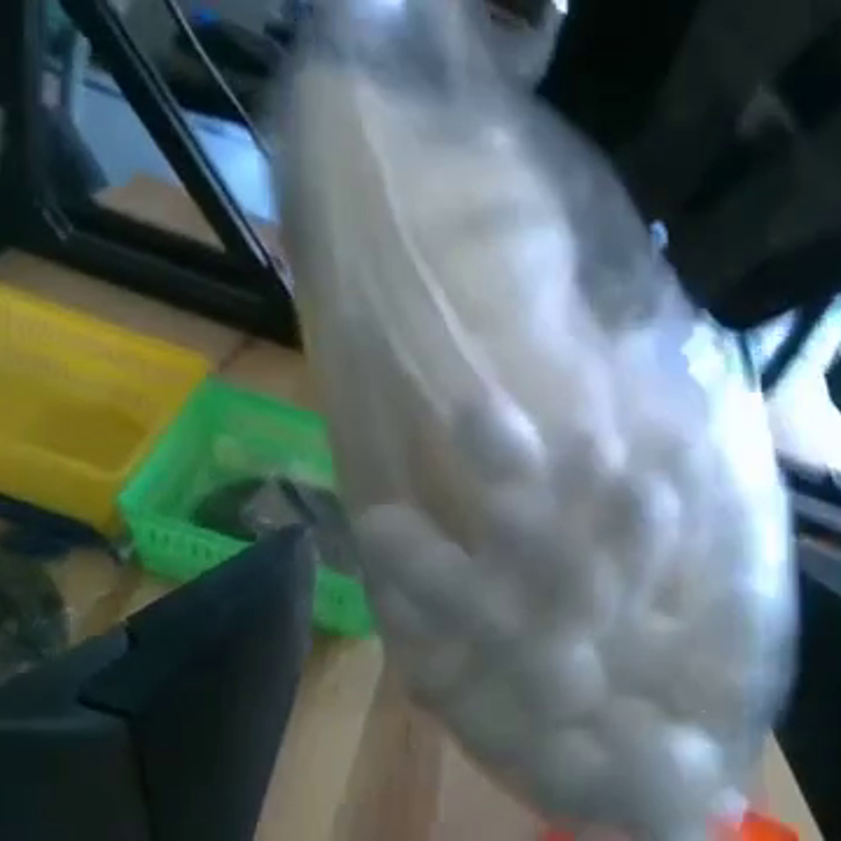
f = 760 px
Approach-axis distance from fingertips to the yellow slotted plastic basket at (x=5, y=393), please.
33.4cm
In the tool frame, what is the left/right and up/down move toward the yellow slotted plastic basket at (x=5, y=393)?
left: 28.6cm / down: 9.0cm
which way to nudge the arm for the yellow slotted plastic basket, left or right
left
